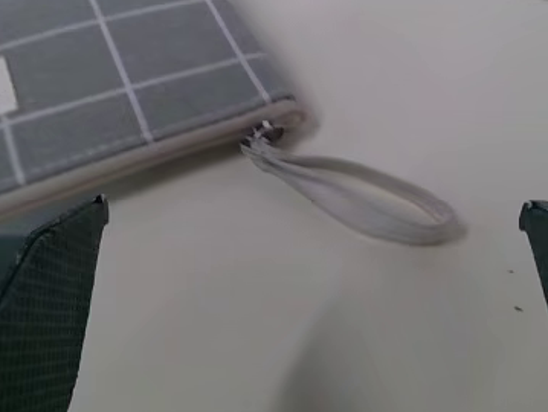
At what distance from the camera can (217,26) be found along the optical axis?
0.704 ft

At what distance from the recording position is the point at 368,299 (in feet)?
0.537

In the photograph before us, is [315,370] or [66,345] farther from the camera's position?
[315,370]

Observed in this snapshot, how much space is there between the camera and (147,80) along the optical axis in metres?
0.199

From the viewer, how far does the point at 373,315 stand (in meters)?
0.161

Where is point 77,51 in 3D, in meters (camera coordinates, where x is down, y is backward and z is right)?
(-0.056, -0.211, -0.071)

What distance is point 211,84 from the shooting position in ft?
0.639

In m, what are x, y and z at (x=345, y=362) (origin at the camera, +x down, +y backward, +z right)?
(0.039, -0.154, 0.018)

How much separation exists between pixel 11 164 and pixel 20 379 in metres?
0.132

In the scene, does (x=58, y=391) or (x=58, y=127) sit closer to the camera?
(x=58, y=391)

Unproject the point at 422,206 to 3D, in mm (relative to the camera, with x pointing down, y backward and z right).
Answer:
(0, -181, 44)

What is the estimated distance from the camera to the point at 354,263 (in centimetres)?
17.1

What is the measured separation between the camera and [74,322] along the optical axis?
0.086 metres

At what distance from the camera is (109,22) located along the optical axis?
22.0cm

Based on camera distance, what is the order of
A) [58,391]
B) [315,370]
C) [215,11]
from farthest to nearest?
[215,11]
[315,370]
[58,391]

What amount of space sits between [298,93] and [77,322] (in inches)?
5.99

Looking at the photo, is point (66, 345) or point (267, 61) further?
point (267, 61)

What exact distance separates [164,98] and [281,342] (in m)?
0.087

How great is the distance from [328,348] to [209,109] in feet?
0.267

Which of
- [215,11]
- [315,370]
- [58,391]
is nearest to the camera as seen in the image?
[58,391]

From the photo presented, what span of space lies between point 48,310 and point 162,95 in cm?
12.8

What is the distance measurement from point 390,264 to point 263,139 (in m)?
0.059

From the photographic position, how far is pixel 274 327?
16.2 cm
